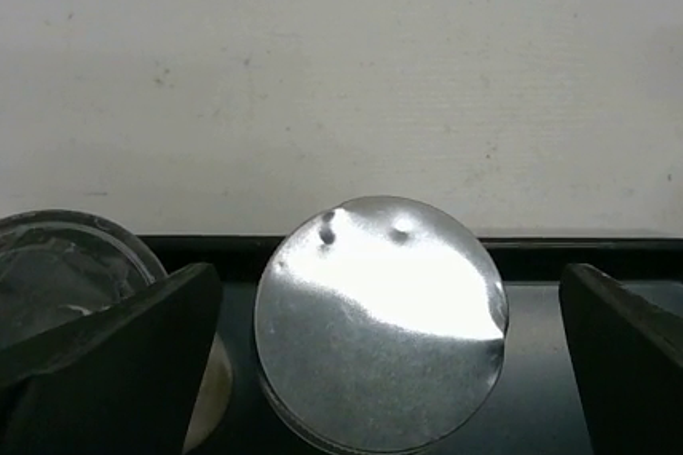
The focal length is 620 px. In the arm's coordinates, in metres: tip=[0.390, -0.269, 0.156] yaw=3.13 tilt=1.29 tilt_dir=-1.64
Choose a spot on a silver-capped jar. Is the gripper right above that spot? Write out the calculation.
Silver-capped jar: pixel (380, 305)
Spot straight below the gripper: (386, 279)
Gap right in the picture ≈ -0.003 m
Gap up in the picture ≈ -0.009 m
Picture right, in the arm's axes = (cos(yaw), sin(yaw)) = (cos(3.13), sin(3.13)) = (-1.000, 0.012)
Picture up, in the arm's axes = (-sin(yaw), cos(yaw)) = (-0.012, -1.000)
Move = gap right × picture right + gap up × picture up = -0.003 × (-1.000, 0.012) + (-0.009) × (-0.012, -1.000) = (0.003, 0.009) m
New position = tip + move = (0.390, -0.269) + (0.003, 0.009) = (0.393, -0.260) m
Distance to move = √(0.003² + 0.009²) = 0.009 m
Lined up (within 0.02 m)? 0.009 < 0.02, so yes
